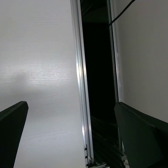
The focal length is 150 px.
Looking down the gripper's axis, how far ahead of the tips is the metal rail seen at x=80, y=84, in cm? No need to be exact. about 24 centimeters
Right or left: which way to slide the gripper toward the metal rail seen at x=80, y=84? right
